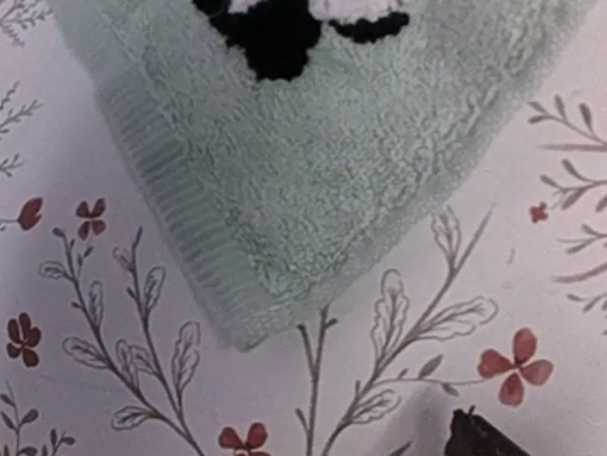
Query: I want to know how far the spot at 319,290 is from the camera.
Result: The spot at 319,290 sits about 12.6 cm away.
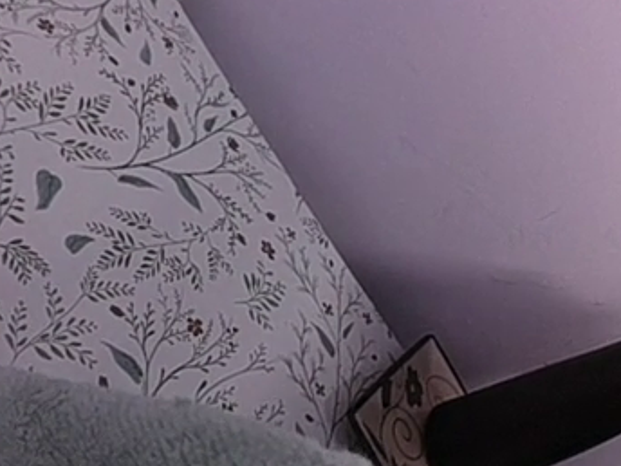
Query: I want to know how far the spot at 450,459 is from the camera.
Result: The spot at 450,459 sits about 52.3 cm away.
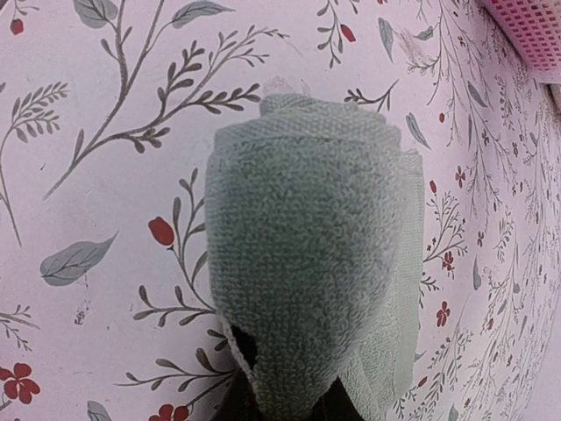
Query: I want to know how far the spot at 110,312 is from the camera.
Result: The spot at 110,312 sits about 8.8 cm away.
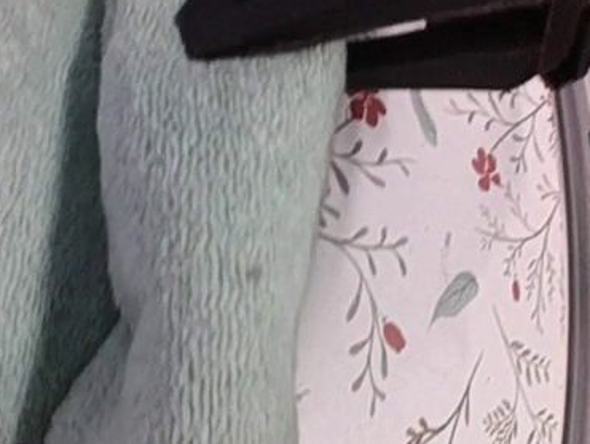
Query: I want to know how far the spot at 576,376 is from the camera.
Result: The spot at 576,376 sits about 21.9 cm away.
